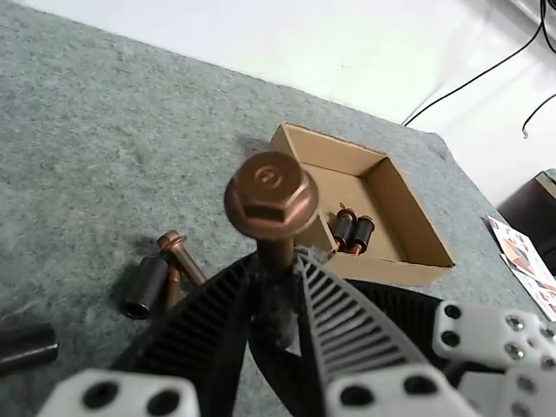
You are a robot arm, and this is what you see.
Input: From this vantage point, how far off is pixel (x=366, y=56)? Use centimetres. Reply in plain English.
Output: The camera is 56.7 centimetres from pixel (x=366, y=56).
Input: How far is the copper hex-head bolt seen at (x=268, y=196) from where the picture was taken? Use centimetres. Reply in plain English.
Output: 8.2 centimetres.
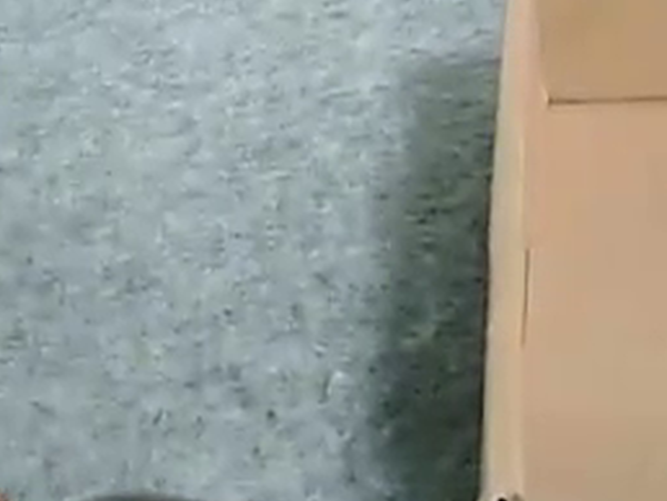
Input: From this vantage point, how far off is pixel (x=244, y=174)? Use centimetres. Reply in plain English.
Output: The camera is 30.0 centimetres from pixel (x=244, y=174).
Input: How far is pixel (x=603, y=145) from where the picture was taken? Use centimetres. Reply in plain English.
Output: 29.2 centimetres.
